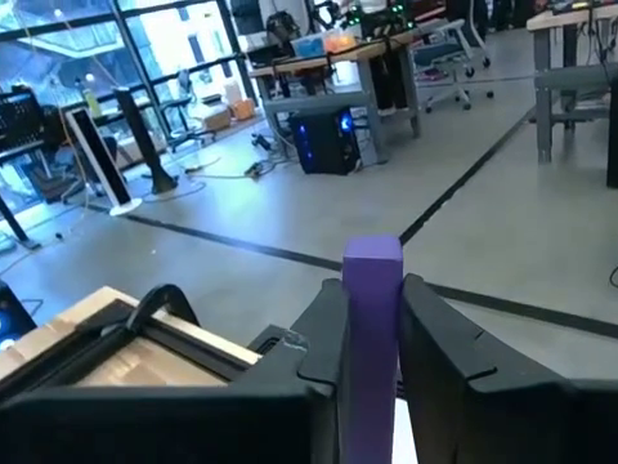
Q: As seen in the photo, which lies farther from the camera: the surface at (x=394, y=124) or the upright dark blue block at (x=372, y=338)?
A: surface at (x=394, y=124)
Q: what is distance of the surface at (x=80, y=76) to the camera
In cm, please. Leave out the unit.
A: 409.8
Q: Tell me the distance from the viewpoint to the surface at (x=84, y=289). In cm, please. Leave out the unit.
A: 263.9
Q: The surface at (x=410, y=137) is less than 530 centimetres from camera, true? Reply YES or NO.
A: YES
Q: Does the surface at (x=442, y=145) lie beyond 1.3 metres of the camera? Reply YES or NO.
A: YES
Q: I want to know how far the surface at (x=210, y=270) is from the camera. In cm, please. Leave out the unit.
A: 242.3
